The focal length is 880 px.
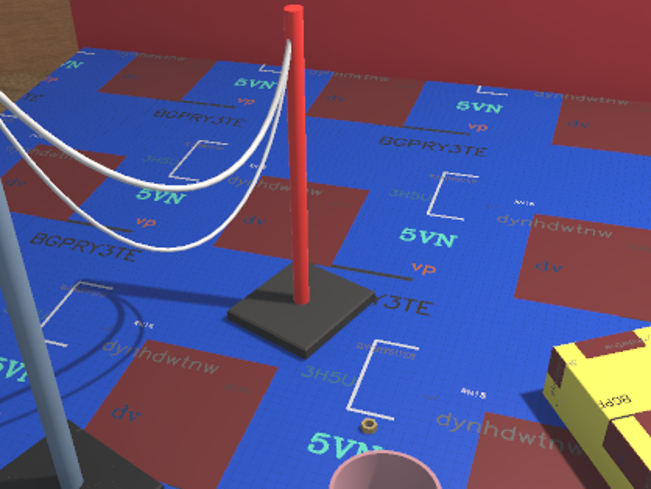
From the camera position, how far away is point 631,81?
1.305 meters

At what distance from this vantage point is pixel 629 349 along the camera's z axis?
2.598 feet

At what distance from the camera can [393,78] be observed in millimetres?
1399

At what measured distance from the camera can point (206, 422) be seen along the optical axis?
79.6cm

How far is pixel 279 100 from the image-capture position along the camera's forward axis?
77.5 centimetres

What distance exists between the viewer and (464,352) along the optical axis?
876mm

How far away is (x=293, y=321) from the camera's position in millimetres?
893

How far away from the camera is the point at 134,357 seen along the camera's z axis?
2.856 ft

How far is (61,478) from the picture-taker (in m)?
0.700
